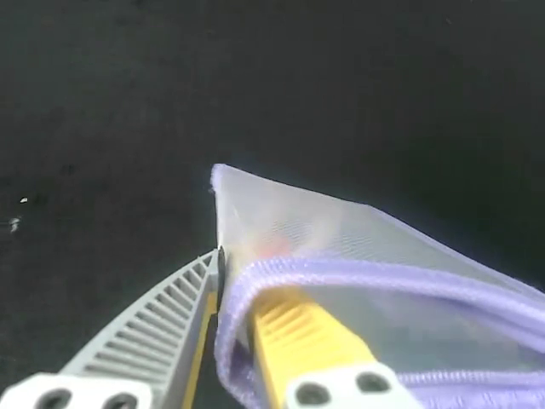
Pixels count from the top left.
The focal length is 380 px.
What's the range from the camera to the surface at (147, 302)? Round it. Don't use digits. ten centimetres
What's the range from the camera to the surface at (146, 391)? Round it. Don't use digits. seven centimetres
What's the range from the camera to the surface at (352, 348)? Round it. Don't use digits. nine centimetres
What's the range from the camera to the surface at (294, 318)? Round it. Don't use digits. ten centimetres
